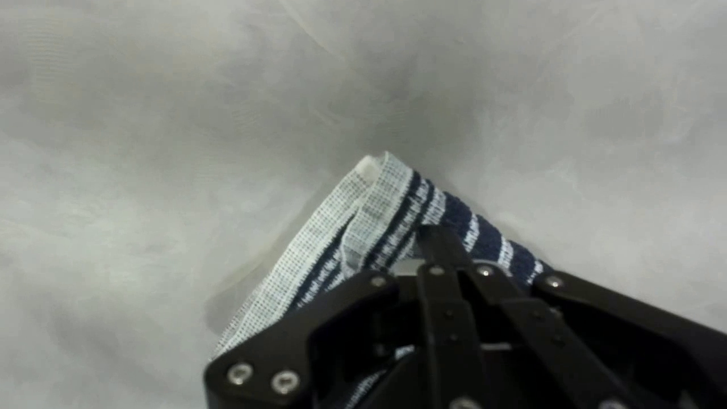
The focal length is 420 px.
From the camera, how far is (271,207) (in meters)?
0.189

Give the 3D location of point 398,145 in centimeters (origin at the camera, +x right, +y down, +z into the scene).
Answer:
(1.6, -2.8, 18.8)

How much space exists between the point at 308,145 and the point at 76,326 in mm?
136

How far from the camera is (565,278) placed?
0.120m

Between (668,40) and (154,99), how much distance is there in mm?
228

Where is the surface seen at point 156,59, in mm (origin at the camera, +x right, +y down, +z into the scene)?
(-86, -61, 173)

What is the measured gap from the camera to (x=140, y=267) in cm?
18.9

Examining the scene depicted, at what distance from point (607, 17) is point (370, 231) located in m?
0.141

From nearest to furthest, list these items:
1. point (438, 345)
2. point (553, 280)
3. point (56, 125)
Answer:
1. point (438, 345)
2. point (553, 280)
3. point (56, 125)

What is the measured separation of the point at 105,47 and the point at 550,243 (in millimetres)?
216

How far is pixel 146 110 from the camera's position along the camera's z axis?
0.177 meters

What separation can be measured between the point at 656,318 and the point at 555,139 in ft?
0.357

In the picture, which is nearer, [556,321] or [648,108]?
[556,321]

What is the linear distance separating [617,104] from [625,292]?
0.310 feet

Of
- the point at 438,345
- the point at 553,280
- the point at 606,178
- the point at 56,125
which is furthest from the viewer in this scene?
the point at 606,178

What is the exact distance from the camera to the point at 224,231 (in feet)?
0.620

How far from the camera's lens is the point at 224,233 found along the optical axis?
18.9cm

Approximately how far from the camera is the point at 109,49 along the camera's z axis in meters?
0.171

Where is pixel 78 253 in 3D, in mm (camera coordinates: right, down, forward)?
(-127, 21, 186)

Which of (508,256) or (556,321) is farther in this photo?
(508,256)

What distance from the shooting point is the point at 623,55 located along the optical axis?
18.8 cm

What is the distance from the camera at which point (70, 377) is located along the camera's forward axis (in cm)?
19.6

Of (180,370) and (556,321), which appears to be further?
(180,370)
